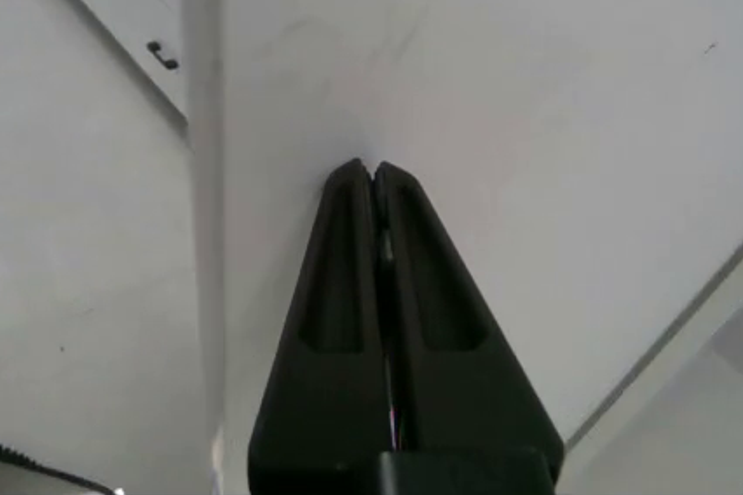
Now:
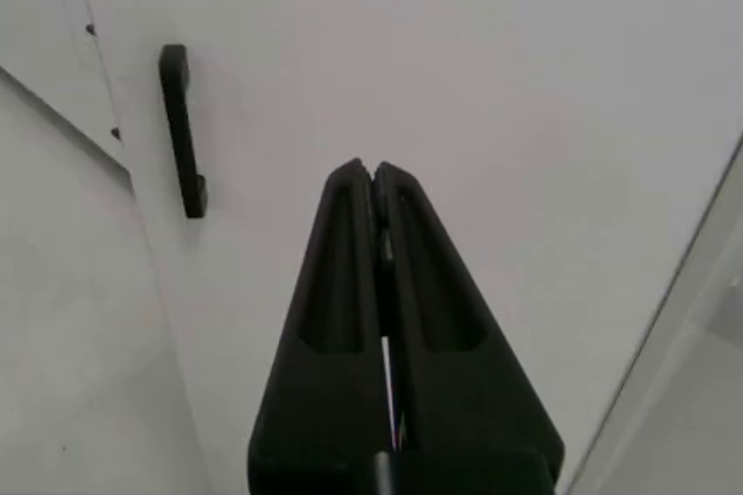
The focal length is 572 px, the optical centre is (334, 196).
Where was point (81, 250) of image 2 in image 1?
[99, 158]
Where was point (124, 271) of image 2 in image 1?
[139, 186]
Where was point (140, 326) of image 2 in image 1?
[147, 244]
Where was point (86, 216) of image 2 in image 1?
[108, 126]
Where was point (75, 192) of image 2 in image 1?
[101, 100]
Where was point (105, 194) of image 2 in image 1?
[130, 106]
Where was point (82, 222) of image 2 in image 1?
[104, 131]
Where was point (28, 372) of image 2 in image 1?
[34, 269]
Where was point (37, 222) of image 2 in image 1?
[60, 123]
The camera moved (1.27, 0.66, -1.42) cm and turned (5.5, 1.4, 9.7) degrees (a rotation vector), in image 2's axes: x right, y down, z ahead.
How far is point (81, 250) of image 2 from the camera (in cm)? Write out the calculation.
Same point in image 1: (99, 158)
Lens distortion: small
Without the rotation = (99, 158) rotated by (-5.5, -1.4, -9.7) degrees = (84, 254)
Parallax in y = 254 − 250 = 4 px, too small to triangulate
Depth by eye ≈ 117.1 cm
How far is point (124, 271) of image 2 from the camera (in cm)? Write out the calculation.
Same point in image 1: (139, 186)
Lens distortion: small
Without the rotation = (139, 186) rotated by (-5.5, -1.4, -9.7) degrees = (128, 276)
Parallax in y = 276 − 271 = 5 px, too small to triangulate
Depth by eye ≈ 111.3 cm
